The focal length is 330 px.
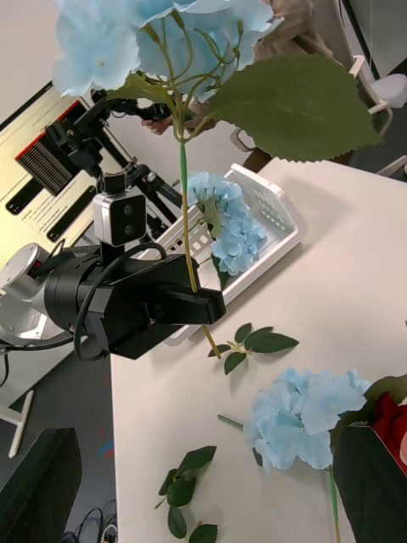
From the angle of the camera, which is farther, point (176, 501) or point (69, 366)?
point (69, 366)

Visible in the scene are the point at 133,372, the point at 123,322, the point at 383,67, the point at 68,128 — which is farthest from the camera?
the point at 383,67

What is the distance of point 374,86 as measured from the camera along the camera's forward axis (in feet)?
6.83

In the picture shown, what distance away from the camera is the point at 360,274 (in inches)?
20.36

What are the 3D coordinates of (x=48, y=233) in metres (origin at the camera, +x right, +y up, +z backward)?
(-0.799, 0.207, -1.765)

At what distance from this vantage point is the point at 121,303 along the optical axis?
264 mm

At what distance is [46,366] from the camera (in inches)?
114.54

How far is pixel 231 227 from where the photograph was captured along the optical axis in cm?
68.3

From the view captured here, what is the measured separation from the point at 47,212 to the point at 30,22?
0.96 meters

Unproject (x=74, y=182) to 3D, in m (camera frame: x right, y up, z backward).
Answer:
(-0.643, 0.463, -1.709)

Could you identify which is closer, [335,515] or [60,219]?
[335,515]

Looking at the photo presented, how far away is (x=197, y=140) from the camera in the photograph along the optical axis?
220.1 centimetres

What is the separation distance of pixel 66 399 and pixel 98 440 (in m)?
0.69

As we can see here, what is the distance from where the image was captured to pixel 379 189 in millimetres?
603

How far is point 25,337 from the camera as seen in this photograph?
410mm

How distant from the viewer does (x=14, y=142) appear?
1.55 meters

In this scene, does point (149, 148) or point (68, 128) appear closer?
point (68, 128)

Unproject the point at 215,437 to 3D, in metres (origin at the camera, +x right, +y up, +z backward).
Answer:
(0.025, -0.252, -0.507)

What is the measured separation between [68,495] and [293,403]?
0.29m

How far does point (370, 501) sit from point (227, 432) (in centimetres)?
45.7

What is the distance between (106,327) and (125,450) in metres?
0.47

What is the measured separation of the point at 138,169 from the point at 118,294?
2.955 feet

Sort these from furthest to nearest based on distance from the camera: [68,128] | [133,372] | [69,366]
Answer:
1. [69,366]
2. [68,128]
3. [133,372]
